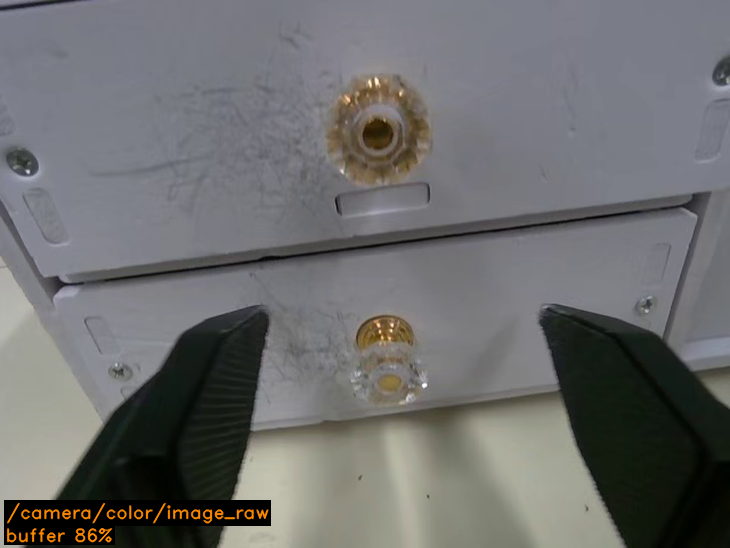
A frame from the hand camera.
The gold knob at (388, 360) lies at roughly 4.1 inches from the camera.
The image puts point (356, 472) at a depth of 4.8 inches.
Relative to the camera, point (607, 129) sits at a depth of 3.4 inches.
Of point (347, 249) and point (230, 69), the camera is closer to point (230, 69).
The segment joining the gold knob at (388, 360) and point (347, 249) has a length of 1.1 inches.
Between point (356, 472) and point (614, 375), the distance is 3.0 inches.
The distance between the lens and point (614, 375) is 2.9 inches.
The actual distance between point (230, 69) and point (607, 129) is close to 2.8 inches.
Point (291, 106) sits 3.2 inches from the camera.
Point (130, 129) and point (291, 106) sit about 1.2 inches from each other.
